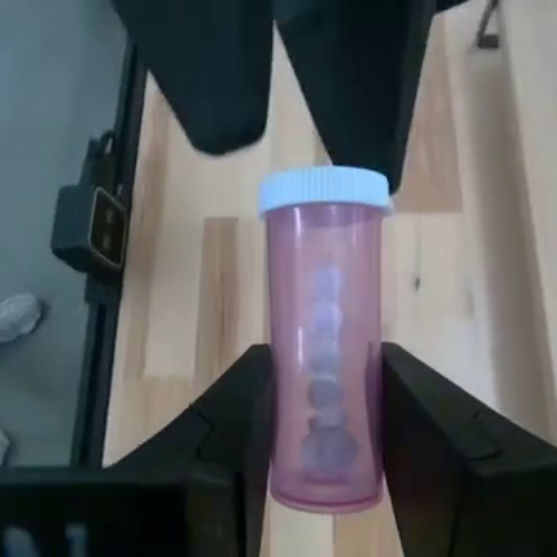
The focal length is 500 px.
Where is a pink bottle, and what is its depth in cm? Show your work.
Location: (324, 341)
Edges: (324, 166), (324, 512)
Size in the image = 512 - 166 = 346 px
Physical size: about 6.2 cm
Distance = focal length * physical size / size in the image = 500 * 6.2 / 346 = 9.0 cm
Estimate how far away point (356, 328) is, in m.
0.092
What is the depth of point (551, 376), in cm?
25.8
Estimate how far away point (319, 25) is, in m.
0.124
